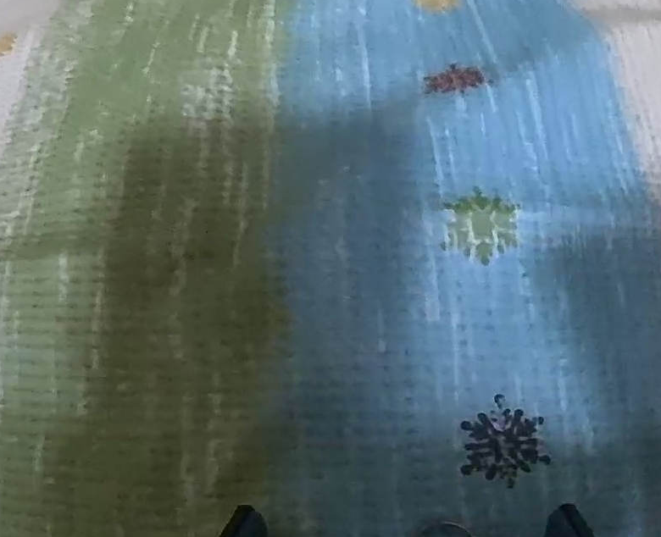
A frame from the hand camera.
1. what is distance of the dark snowflake motif at [502, 446] to the camera
Reply in plain English.
I'd estimate 4.6 inches.
2. If I'm looking through this camera, how far away is the striped cloth at [193, 184]? Reply in plain English.
About 5.9 inches.
3. Which object has the greater depth, the spot at pixel [311, 122] or the spot at pixel [207, 467]? Reply in plain English.
I'd go with the spot at pixel [311, 122].
4. What's the spatial distance between the striped cloth at [193, 184] and the spot at pixel [86, 300]? Reply in plain English.
The distance is about 1.8 inches.
5. camera to the spot at pixel [78, 220] distance pls
Reply in plain English.
Around 5.8 inches.
6. Is the spot at pixel [619, 496] farther from the camera than the spot at pixel [423, 225]? Write 1 for yes and 0 for no.
0
7. Need depth of the spot at pixel [86, 300] from the camera. Reply in plain English.
5.4 inches, roughly.
